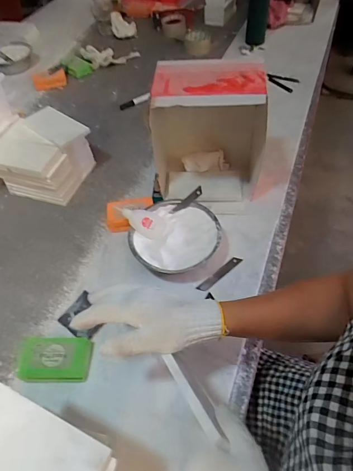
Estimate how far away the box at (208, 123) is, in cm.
65.4
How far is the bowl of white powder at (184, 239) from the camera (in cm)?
62.6
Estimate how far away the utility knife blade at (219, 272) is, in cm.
61.2
